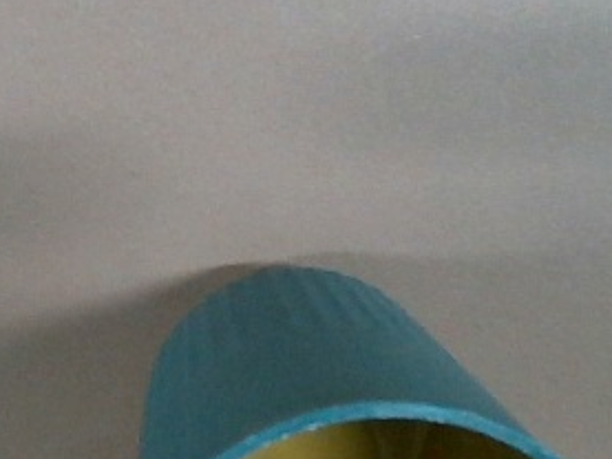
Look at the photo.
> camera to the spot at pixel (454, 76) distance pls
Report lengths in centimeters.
22.3 cm.
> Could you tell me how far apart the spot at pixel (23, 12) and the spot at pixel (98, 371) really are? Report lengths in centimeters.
9.7 cm.
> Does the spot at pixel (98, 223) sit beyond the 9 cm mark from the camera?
Yes.
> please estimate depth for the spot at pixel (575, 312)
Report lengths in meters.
0.246 m.
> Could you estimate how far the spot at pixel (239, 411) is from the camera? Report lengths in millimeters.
135 mm.
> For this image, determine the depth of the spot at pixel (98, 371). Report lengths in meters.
0.228 m.
